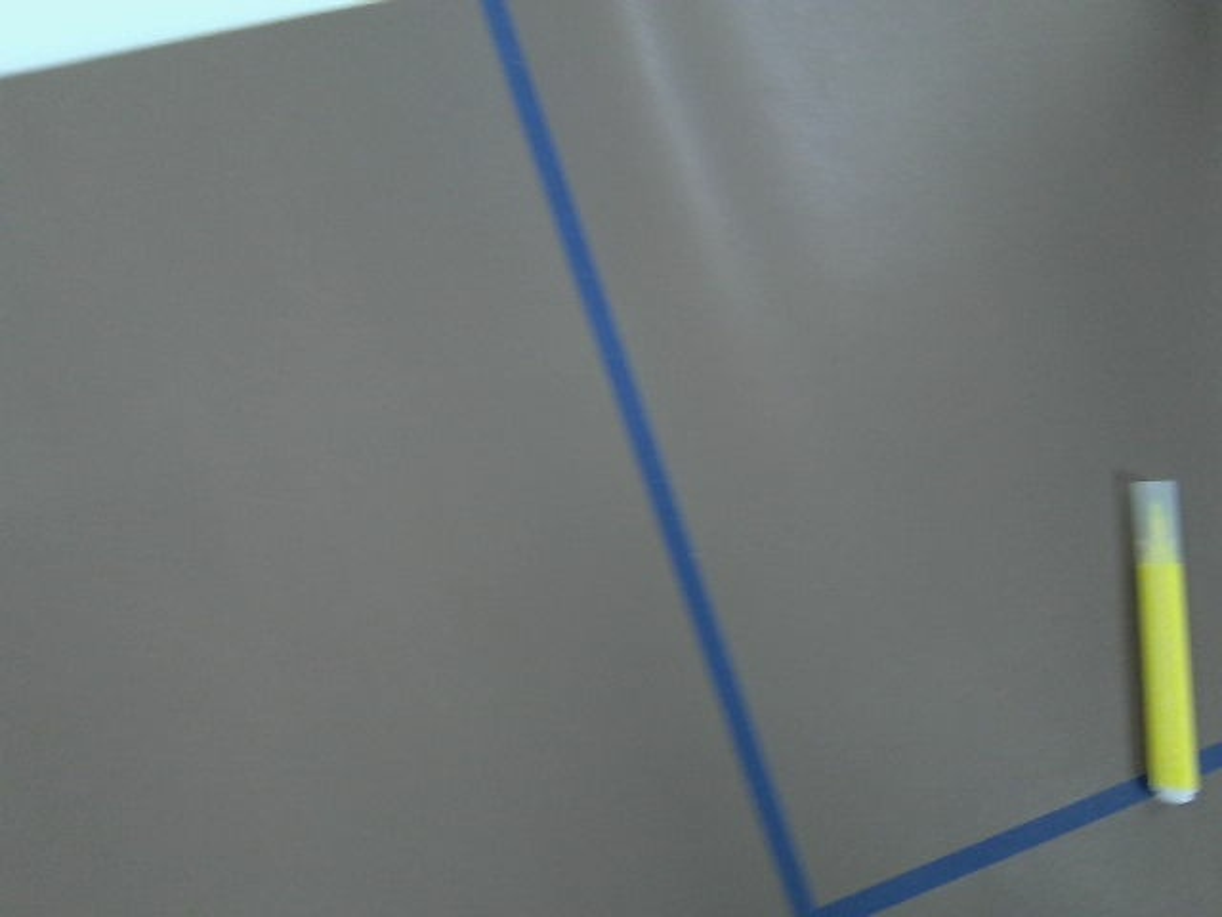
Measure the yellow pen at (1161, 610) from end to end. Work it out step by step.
Actual size: about 14.0 cm
Endpoints: (1152, 483), (1176, 803)
Size in the image = sqrt((1176 - 1152)^2 + (803 - 483)^2) = 321 px
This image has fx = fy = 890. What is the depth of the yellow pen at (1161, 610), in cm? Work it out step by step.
Depth = focal length * actual size / size in the image = 890 * 14.0 / 321 = 38.8 cm
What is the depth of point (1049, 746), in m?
0.380
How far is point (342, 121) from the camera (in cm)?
37.9
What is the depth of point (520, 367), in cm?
37.4
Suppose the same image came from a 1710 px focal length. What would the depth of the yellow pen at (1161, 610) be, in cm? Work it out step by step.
Depth = focal length * actual size / size in the image = 1710 * 14.0 / 321 = 74.6 cm
